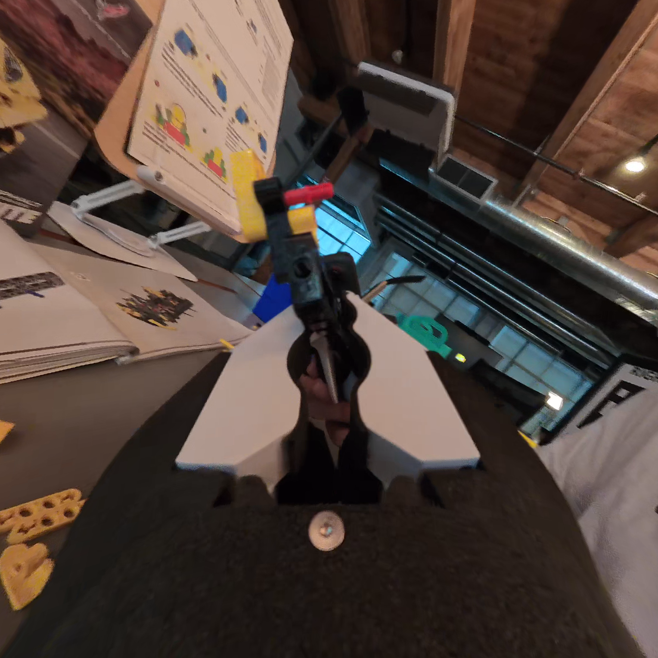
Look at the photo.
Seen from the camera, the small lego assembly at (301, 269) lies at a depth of 0.09 metres.
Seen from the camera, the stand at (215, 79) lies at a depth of 0.45 metres.
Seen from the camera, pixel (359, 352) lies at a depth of 0.10 metres.
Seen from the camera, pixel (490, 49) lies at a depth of 2.68 metres.
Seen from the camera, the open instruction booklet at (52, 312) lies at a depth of 0.23 metres.
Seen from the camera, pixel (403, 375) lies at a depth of 0.09 metres.
